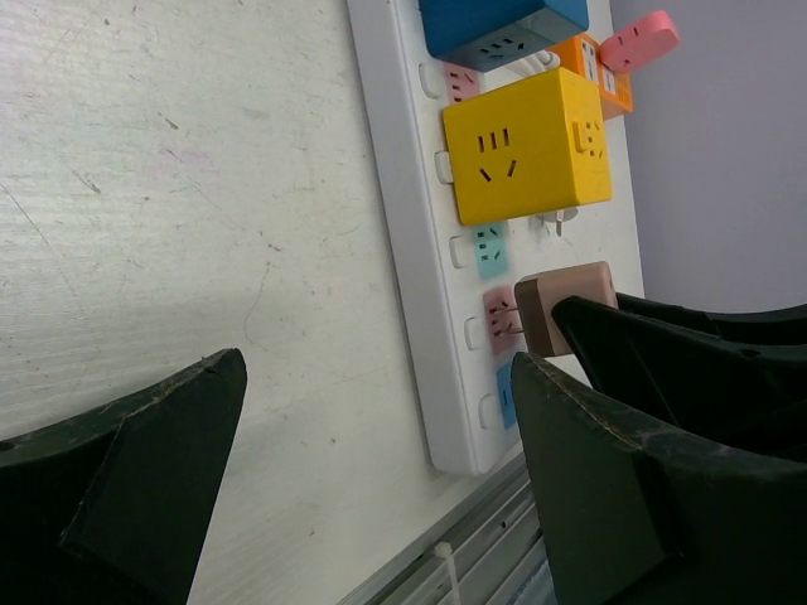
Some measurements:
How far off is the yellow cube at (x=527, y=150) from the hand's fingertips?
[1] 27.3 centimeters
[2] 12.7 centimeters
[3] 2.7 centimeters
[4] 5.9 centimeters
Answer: 2
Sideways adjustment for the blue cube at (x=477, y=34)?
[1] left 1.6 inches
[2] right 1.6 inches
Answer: 2
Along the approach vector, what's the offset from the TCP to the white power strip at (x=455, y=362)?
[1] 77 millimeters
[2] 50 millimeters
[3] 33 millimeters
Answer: 2
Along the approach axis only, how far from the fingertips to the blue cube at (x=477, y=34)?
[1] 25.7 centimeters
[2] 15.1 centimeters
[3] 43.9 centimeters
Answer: 2
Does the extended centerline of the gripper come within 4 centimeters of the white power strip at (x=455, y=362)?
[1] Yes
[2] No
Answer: 2
